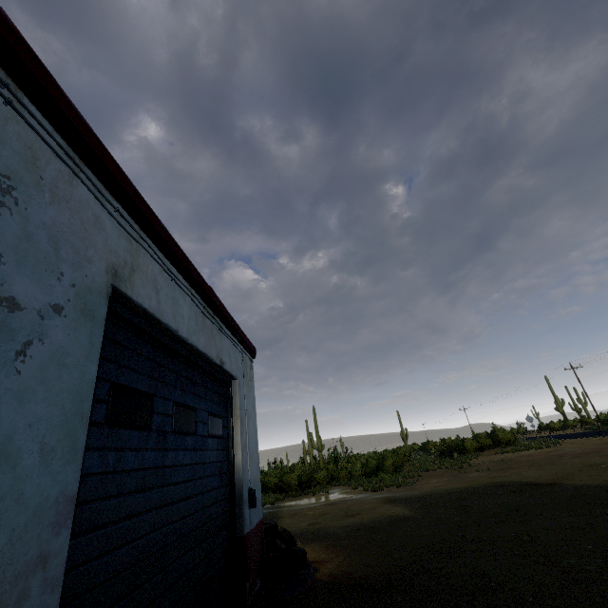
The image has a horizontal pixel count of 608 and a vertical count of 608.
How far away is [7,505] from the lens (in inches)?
55.2

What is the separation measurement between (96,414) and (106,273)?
1072mm

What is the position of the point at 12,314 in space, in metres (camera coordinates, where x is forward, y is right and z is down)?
(1.57, -1.51, 0.06)

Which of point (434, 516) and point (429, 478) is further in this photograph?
point (429, 478)

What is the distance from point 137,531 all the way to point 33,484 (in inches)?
53.3

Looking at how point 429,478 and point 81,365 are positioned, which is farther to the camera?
point 429,478

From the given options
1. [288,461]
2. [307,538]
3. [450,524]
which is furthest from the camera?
[288,461]

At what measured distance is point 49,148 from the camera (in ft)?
6.57

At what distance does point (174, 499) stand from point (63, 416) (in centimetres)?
192

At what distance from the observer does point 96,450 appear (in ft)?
7.23

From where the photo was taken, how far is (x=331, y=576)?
5.21m

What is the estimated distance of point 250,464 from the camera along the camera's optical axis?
5.57 m

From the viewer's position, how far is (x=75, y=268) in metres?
2.06

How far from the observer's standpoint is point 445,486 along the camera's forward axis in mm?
14242

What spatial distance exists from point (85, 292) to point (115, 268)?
43cm

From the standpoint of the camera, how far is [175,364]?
364cm

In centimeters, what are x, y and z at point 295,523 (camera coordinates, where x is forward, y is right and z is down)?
(1116, -30, 808)

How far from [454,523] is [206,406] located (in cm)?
743

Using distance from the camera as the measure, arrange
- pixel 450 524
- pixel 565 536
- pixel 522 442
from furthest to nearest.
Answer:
1. pixel 522 442
2. pixel 450 524
3. pixel 565 536

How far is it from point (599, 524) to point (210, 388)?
8.02 metres

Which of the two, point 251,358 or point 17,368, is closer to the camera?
point 17,368

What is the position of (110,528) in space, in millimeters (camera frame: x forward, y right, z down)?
(2221, -1412, 1641)

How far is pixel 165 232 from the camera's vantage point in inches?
133
